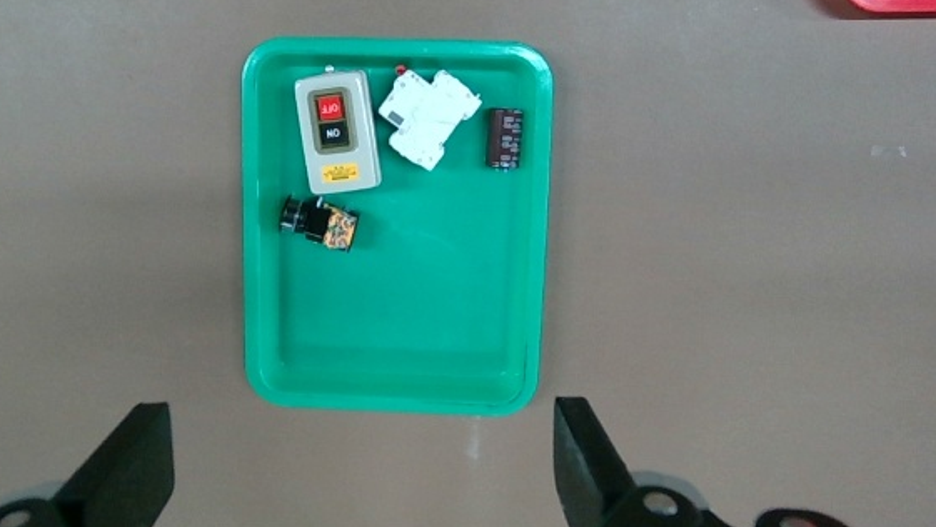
Q: How far sideways must you move the gripper to be aligned with the green tray at 419,319?
A) 0.02 m to the left
B) 0.02 m to the right
A: B
Q: By how much should the gripper move forward to bring its tips level with the green tray at 419,319?
A) 0.43 m
B) 0.16 m
C) 0.26 m
D) 0.71 m
A: A
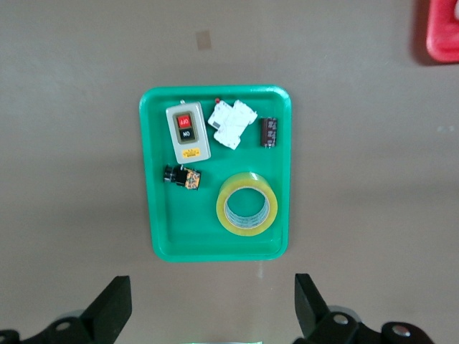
Q: How far sideways must you move the gripper to be aligned with the green tray at 188,233?
A) 0.08 m to the right
B) 0.08 m to the left
A: B
Q: By how much should the gripper move forward to bring its tips level with the tape at 246,226?
A) 0.74 m
B) 0.35 m
C) 1.57 m
A: B
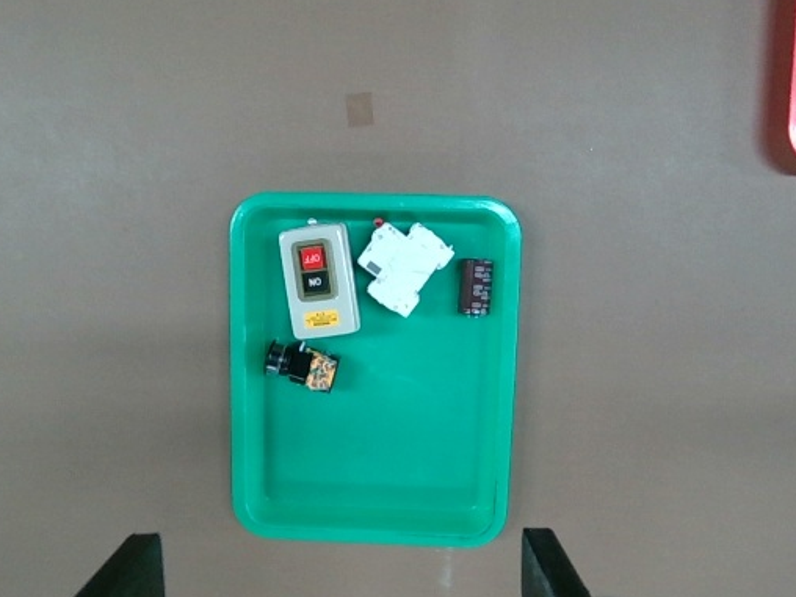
Q: How far sideways must you move the gripper to be aligned with the green tray at 395,458?
A) 0.02 m to the right
B) 0.02 m to the left
A: A
Q: By how much should the gripper move forward to bring its tips level with the green tray at 395,458?
A) 0.86 m
B) 0.22 m
C) 0.43 m
A: C
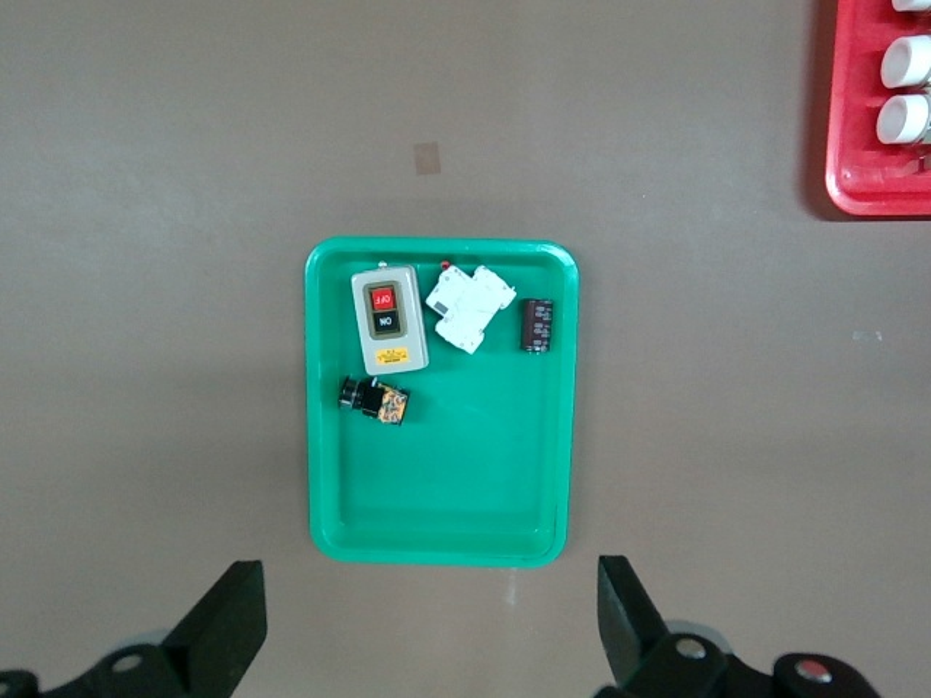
Q: By how much should the gripper move forward to bring its tips level with the green tray at 460,486?
A) 0.43 m
B) 0.23 m
C) 0.12 m
A: A
